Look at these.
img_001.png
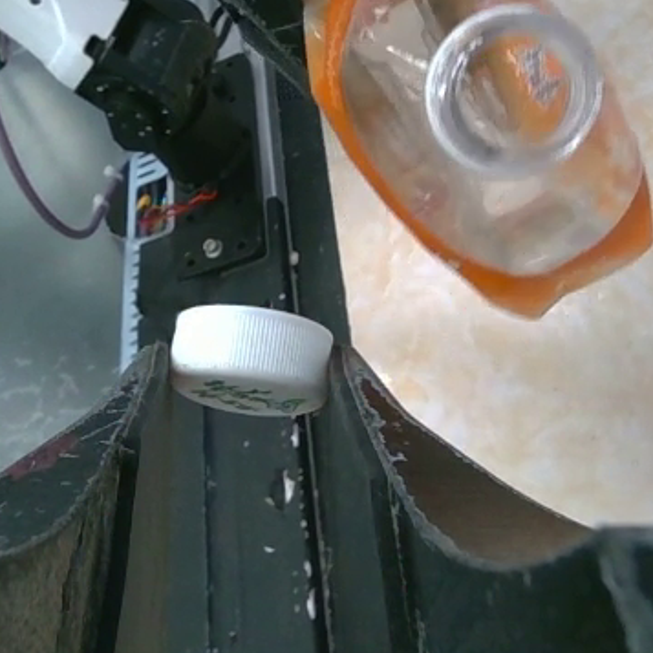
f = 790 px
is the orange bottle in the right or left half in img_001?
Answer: right
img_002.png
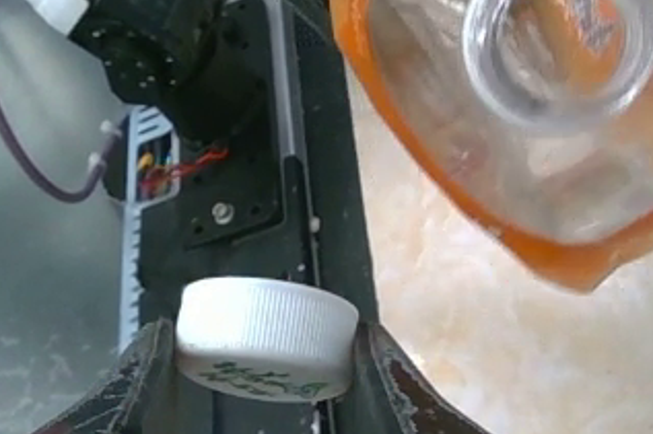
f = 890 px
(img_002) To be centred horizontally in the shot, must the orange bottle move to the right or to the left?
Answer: left
